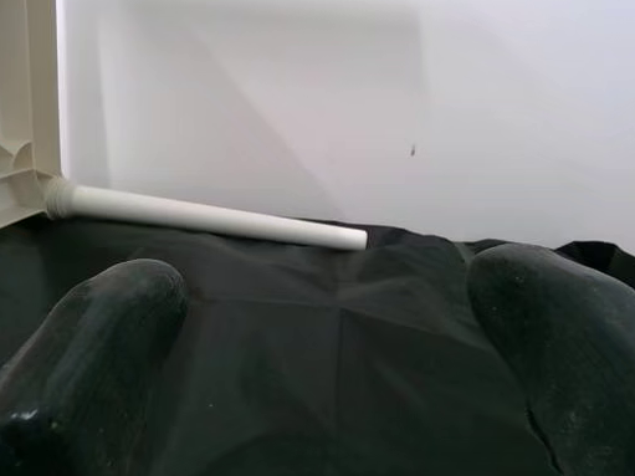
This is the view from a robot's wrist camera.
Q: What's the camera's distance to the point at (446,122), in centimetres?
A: Somewhere near 62.6 centimetres.
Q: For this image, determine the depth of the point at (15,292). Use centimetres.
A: Roughly 34.6 centimetres from the viewpoint.
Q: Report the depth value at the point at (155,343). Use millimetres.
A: It's about 83 millimetres away.
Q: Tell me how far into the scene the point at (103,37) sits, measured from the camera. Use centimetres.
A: Around 61.7 centimetres.
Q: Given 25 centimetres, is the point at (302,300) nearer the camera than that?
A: no
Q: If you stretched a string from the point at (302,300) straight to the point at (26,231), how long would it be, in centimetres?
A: I get 29.6 centimetres.
